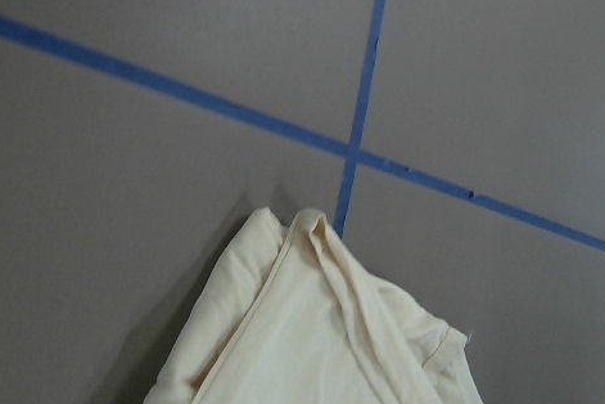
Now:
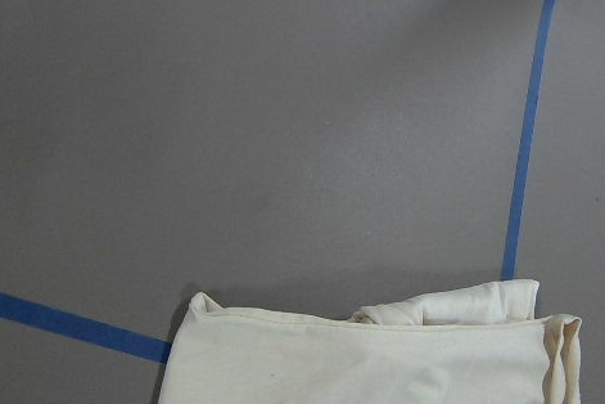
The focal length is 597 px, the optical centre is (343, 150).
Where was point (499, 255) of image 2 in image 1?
out of view
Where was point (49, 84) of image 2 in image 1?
out of view
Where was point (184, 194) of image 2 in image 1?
out of view
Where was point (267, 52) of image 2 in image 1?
out of view
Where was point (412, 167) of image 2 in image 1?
out of view
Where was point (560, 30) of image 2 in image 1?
out of view
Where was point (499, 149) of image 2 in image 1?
out of view
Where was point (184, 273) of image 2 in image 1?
out of view
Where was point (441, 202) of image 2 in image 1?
out of view
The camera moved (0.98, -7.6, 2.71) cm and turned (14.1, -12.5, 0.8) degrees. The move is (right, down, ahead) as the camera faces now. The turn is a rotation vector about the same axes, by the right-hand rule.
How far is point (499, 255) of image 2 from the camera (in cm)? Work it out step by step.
Match in image 1: out of view, so can't triangulate
Depth: about 39.7 cm
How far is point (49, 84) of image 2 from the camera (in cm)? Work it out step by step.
Match in image 1: out of view, so can't triangulate
Depth: about 29.9 cm
